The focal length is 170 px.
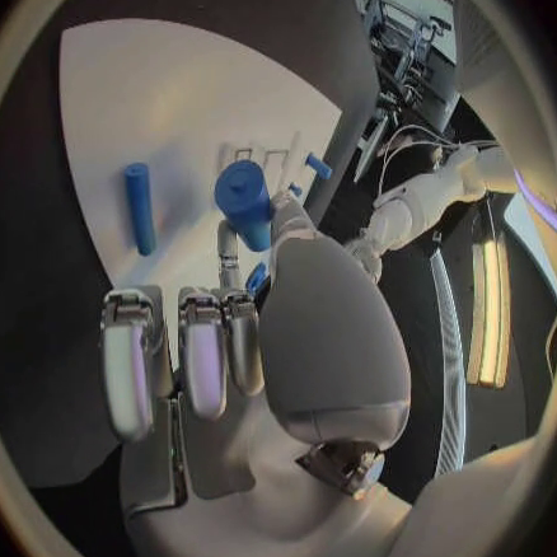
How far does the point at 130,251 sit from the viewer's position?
98mm

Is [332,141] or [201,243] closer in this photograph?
[201,243]

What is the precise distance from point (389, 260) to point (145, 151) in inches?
78.10

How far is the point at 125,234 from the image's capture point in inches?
3.46

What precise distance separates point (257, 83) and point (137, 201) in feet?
0.393

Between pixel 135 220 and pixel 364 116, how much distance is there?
0.653 meters

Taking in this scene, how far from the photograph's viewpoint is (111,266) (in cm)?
8.8

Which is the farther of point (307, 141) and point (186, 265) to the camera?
point (307, 141)

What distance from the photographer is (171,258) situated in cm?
14.2

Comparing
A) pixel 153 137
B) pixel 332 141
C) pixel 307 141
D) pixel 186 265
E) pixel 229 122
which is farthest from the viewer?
pixel 332 141

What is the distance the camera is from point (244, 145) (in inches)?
5.53

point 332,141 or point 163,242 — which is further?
point 332,141

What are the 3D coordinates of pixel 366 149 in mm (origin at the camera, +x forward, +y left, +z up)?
(1354, -874, 983)

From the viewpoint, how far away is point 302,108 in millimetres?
172

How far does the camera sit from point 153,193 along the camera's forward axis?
93mm

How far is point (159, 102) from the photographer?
0.202 ft

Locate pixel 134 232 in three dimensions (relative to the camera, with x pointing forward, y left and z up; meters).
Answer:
(0.094, 0.104, 0.026)

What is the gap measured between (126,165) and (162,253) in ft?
0.241

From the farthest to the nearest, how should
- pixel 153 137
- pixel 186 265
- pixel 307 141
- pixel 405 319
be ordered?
pixel 405 319, pixel 307 141, pixel 186 265, pixel 153 137

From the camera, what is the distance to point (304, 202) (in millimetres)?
405

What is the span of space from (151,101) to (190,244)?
113mm

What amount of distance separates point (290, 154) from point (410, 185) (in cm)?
35.0

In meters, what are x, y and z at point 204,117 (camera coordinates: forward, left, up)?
(0.092, 0.051, 0.091)
